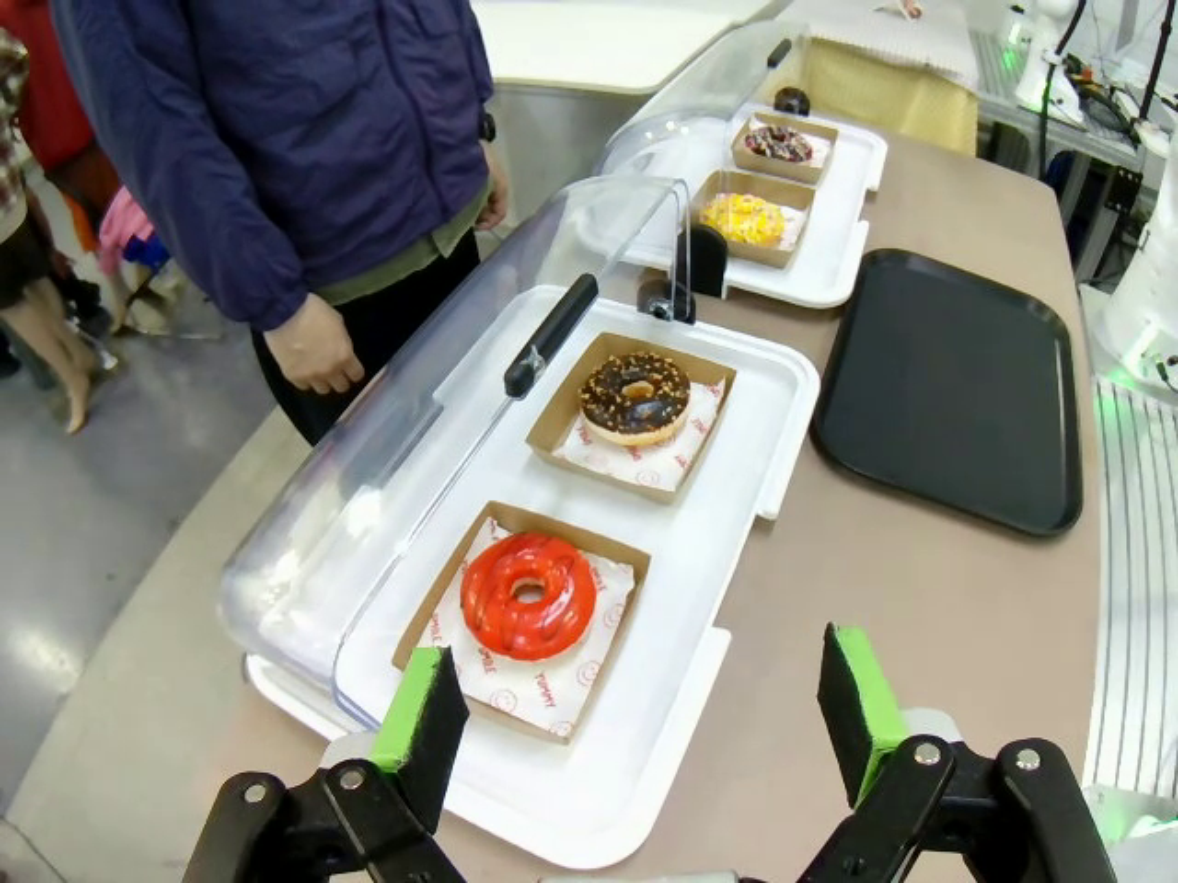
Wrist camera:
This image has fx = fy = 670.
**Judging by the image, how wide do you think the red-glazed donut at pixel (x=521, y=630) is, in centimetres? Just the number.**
8.9

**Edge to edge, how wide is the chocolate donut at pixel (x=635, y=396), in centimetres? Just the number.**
9.0

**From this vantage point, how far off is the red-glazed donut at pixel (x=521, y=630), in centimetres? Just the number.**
41.8

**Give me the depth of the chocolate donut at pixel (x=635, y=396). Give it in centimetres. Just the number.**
55.2

